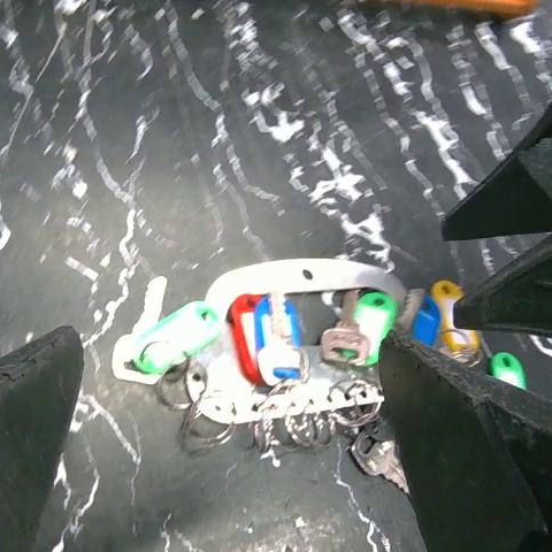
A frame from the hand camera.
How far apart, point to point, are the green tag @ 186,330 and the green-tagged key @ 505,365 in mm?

~198 millimeters

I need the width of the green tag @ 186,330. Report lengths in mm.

~21 millimeters

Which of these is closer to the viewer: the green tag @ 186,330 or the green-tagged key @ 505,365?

the green tag

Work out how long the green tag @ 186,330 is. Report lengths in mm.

~47 millimeters

